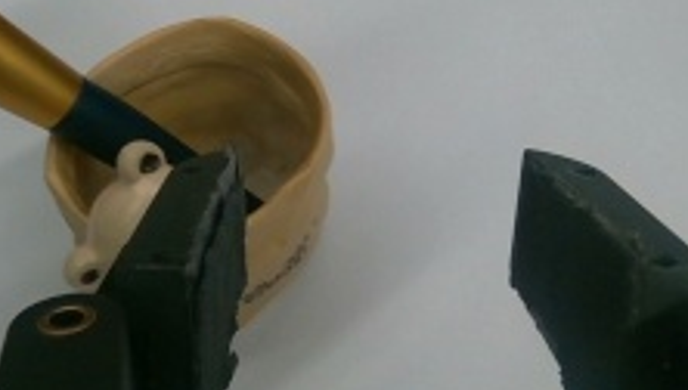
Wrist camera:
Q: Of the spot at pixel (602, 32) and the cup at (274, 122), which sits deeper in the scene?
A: spot at pixel (602, 32)
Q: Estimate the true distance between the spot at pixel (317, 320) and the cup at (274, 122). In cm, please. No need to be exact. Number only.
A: 7
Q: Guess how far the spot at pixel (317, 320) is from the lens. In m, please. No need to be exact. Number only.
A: 0.24
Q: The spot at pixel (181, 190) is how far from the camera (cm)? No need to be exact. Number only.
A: 9
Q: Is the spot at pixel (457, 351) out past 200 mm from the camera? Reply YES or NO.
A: YES
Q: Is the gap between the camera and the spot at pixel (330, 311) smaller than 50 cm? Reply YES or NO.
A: YES
